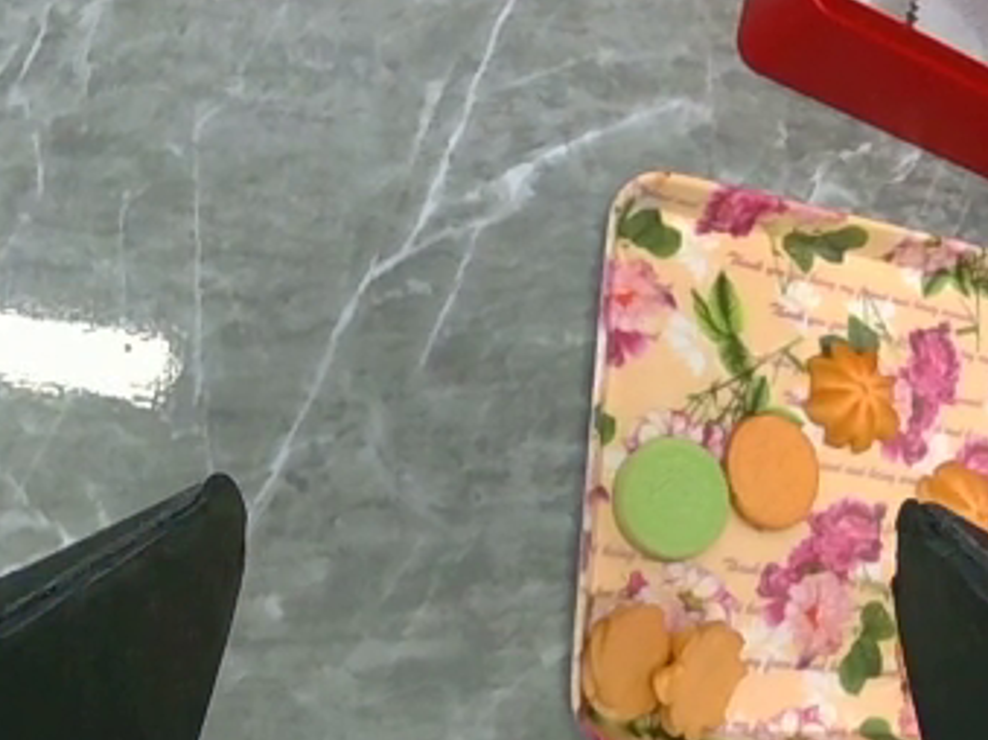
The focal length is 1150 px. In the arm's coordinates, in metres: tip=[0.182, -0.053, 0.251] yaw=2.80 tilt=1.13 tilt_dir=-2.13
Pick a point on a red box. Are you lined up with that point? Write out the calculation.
Red box: pixel (811, 39)
Where the gripper would land if lowered straight down: (275, 569)
Offset right in the image ≈ 0.179 m
Offset up in the image ≈ 0.205 m
Image right, in the arm's axes = (cos(yaw), sin(yaw)) = (cos(2.80), sin(2.80)) = (-0.942, 0.335)
Image up, in the arm's axes = (-sin(yaw), cos(yaw)) = (-0.335, -0.942)
Move = offset right * image right + offset up * image up = 0.179 * (-0.942, 0.335) + 0.205 * (-0.335, -0.942) = (-0.237, -0.133) m
Goal = tip + move = (0.182, -0.053) + (-0.237, -0.133) = (-0.055, -0.186) m
Length of the move = sqrt((-0.237)^2 + (-0.133)^2) = 0.272 m
Lined up (within 0.02 m)? 0.272 >= 0.02, so no
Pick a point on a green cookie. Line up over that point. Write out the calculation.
Green cookie: pixel (668, 485)
Where the gripper would land if lowered straight down: (275, 569)
Offset right in the image ≈ 0.134 m
Offset up in the image ≈ 0.034 m
Image right, in the arm's axes = (cos(yaw), sin(yaw)) = (cos(2.80), sin(2.80)) = (-0.942, 0.335)
Image up, in the arm's axes = (-sin(yaw), cos(yaw)) = (-0.335, -0.942)
Move = offset right * image right + offset up * image up = 0.134 * (-0.942, 0.335) + 0.034 * (-0.335, -0.942) = (-0.138, 0.013) m
Goal = tip + move = (0.182, -0.053) + (-0.138, 0.013) = (0.044, -0.040) m
Length of the move = sqrt((-0.138)^2 + 0.013^2) = 0.139 m
Lined up to begin with (within 0.02 m)? 0.139 >= 0.02, so no
